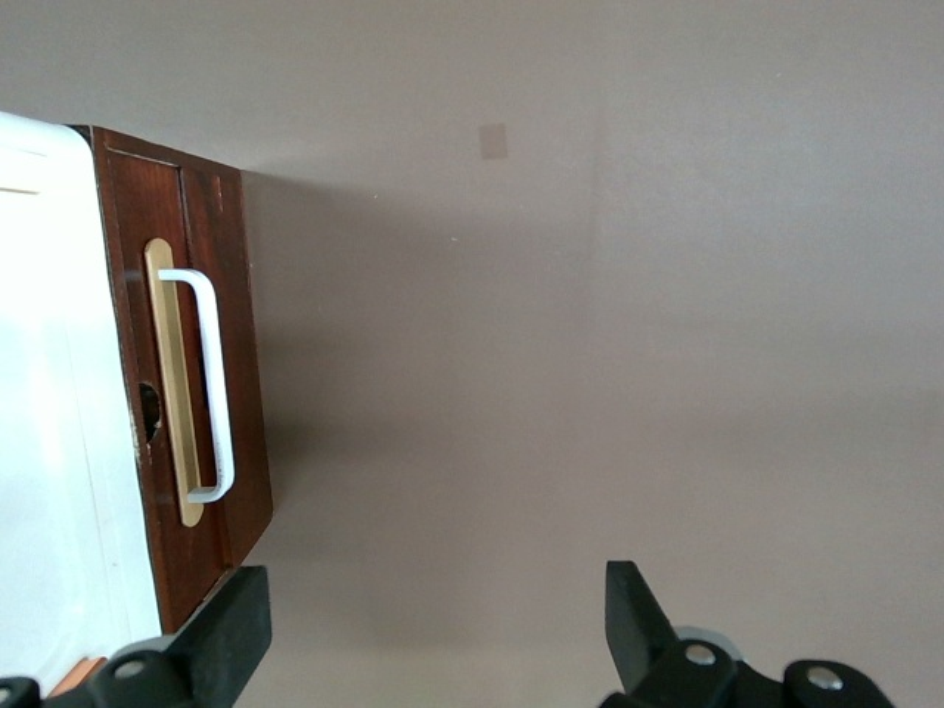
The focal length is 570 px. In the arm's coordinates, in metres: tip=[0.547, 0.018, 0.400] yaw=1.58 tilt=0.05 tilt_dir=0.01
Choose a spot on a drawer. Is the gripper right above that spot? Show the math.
Drawer: at (244, 369)
Where the gripper would land: (461, 330)
Error right in the image ≈ -0.196 m
Error up in the image ≈ -0.028 m
Image right, in the arm's axes = (cos(yaw), sin(yaw)) = (cos(1.58), sin(1.58)) = (-0.009, 1.000)
Image up, in the arm's axes = (-sin(yaw), cos(yaw)) = (-1.000, -0.009)
Move = error right × image right + error up × image up = -0.196 × (-0.009, 1.000) + (-0.028) × (-1.000, -0.009) = (0.030, -0.196) m
Target = tip + move = (0.547, 0.018) + (0.030, -0.196) = (0.577, -0.178) m
Length of the move = √(0.030² + (-0.196)²) = 0.198 m
Lined up (within 0.02 m)? 0.198 ≥ 0.02, so no
